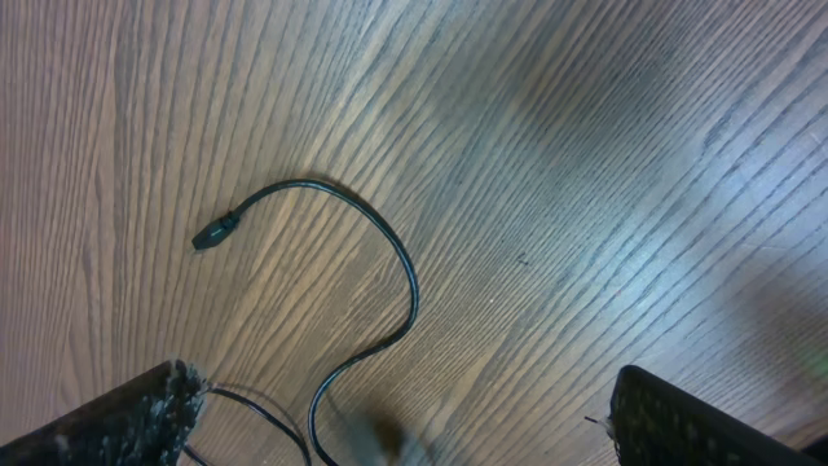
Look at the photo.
[request] sideways move needed to align with the black plug at pixel [220, 227]?
A: 0.127 metres left
B: 0.127 metres right
[reply] A
[request] would 0.4 metres of forward travel leave the gripper short of the black plug at pixel [220, 227]
A: No
B: Yes
[reply] A
